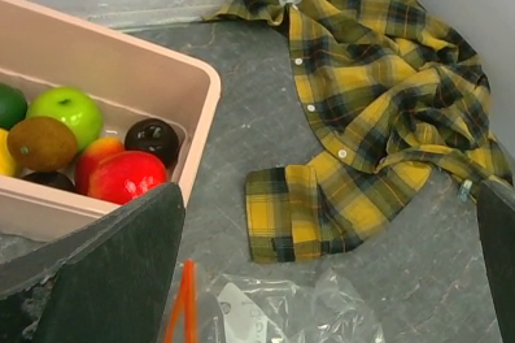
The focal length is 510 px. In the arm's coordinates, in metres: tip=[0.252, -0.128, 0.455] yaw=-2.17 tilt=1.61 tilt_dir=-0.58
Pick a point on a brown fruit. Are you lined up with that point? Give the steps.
Brown fruit: at (43, 144)
Where the gripper would land if lowered straight down: below the image
Error right in the image ≈ -0.165 m
Error up in the image ≈ 0.227 m
Image right, in the arm's axes = (cos(yaw), sin(yaw)) = (cos(-2.17), sin(-2.17)) = (-0.564, -0.826)
Image up, in the arm's axes = (-sin(yaw), cos(yaw)) = (0.826, -0.564)
Move = error right * image right + error up * image up = -0.165 * (-0.564, -0.826) + 0.227 * (0.826, -0.564) = (0.281, 0.008) m
Goal = tip + move = (0.252, -0.128) + (0.281, 0.008) = (0.533, -0.120) m
Length of the move = sqrt(0.281^2 + 0.008^2) = 0.281 m
Lined up (within 0.02 m)? 0.281 >= 0.02, so no
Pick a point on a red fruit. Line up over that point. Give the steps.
Red fruit: at (126, 174)
Where the gripper would land if lowered straight down: below the image
Error right in the image ≈ -0.081 m
Error up in the image ≈ 0.197 m
Image right, in the arm's axes = (cos(yaw), sin(yaw)) = (cos(-2.17), sin(-2.17)) = (-0.564, -0.826)
Image up, in the arm's axes = (-sin(yaw), cos(yaw)) = (0.826, -0.564)
Move = error right * image right + error up * image up = -0.081 * (-0.564, -0.826) + 0.197 * (0.826, -0.564) = (0.208, -0.044) m
Goal = tip + move = (0.252, -0.128) + (0.208, -0.044) = (0.460, -0.172) m
Length of the move = sqrt(0.208^2 + (-0.044)^2) = 0.213 m
Lined up before the move (within 0.02 m)? 0.213 >= 0.02, so no
